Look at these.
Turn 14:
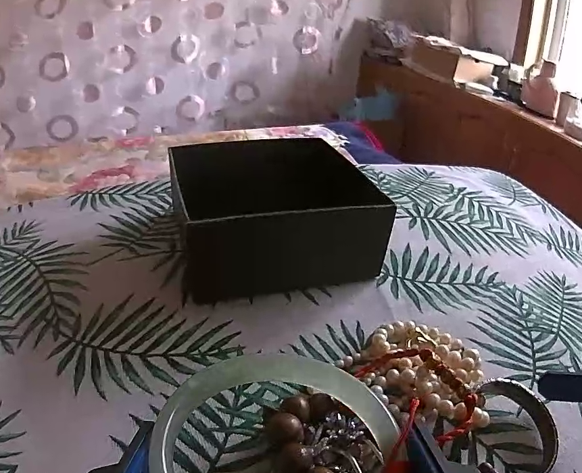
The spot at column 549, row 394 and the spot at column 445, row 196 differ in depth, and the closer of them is the spot at column 549, row 394.
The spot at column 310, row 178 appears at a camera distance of 35.0 cm.
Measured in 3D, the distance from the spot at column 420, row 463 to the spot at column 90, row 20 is 211.9 cm.
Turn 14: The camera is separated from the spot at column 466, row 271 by 29.9 cm.
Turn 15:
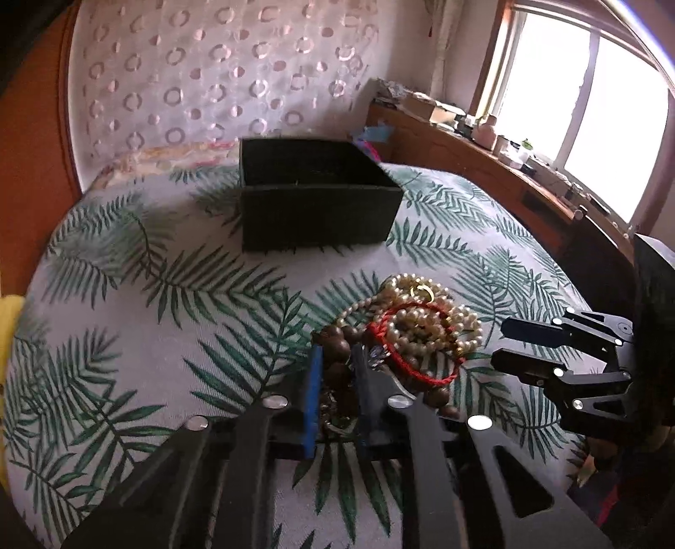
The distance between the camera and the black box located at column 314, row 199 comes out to 17.6 cm.
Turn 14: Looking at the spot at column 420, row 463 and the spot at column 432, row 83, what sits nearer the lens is the spot at column 420, row 463.
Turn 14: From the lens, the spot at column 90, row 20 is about 161.5 cm away.
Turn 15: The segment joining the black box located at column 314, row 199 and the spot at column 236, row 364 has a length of 12.1 cm.
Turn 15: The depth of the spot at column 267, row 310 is 16.4 cm.
